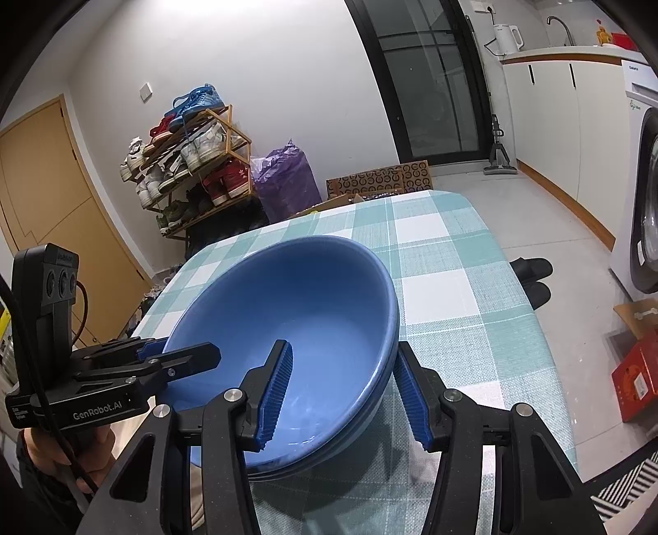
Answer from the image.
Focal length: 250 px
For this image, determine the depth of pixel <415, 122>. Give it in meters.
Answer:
1.441 metres
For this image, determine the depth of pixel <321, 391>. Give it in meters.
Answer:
0.170 metres
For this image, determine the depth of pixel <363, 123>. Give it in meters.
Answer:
0.961 metres
